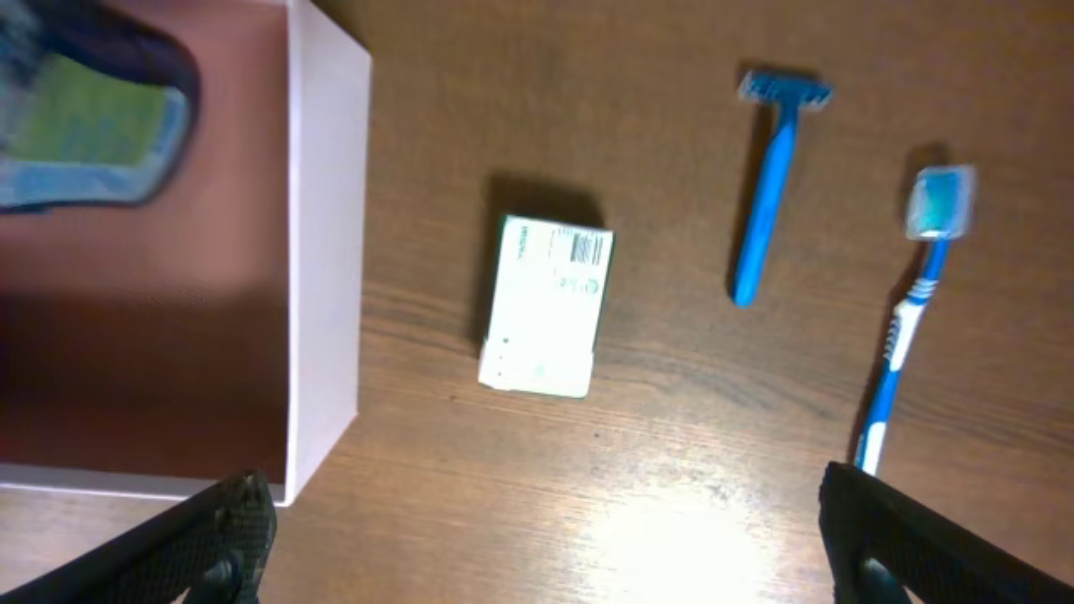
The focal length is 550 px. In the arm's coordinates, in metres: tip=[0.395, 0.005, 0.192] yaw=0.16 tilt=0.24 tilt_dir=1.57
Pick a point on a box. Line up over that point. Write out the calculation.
Box: at (554, 262)
Going straight down, the gripper lands at: (519, 304)
Offset right in the image ≈ 0.016 m
Offset up in the image ≈ 0.021 m
Image right, in the arm's axes = (cos(yaw), sin(yaw)) = (cos(0.16), sin(0.16)) = (0.987, 0.159)
Image up, in the arm's axes = (-sin(yaw), cos(yaw)) = (-0.159, 0.987)
Move = offset right · image right + offset up · image up = 0.016 · (0.987, 0.159) + 0.021 · (-0.159, 0.987) = (0.012, 0.023) m
Goal = tip + move = (0.395, 0.005) + (0.012, 0.023) = (0.407, 0.028) m
Distance to move = √(0.012² + 0.023²) = 0.026 m
Lined up to begin with (within 0.02 m)? 0.026 ≥ 0.02, so no
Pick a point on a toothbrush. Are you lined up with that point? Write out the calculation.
Toothbrush: at (942, 200)
Going straight down, the gripper lands at: (519, 304)
Offset right in the image ≈ 0.214 m
Offset up in the image ≈ 0.052 m
Image right, in the arm's axes = (cos(yaw), sin(yaw)) = (cos(0.16), sin(0.16)) = (0.987, 0.159)
Image up, in the arm's axes = (-sin(yaw), cos(yaw)) = (-0.159, 0.987)
Move = offset right · image right + offset up · image up = 0.214 · (0.987, 0.159) + 0.052 · (-0.159, 0.987) = (0.203, 0.085) m
Goal = tip + move = (0.395, 0.005) + (0.203, 0.085) = (0.598, 0.090) m
Distance to move = √(0.203² + 0.085²) = 0.220 m
Lined up (within 0.02 m)? 0.220 ≥ 0.02, so no
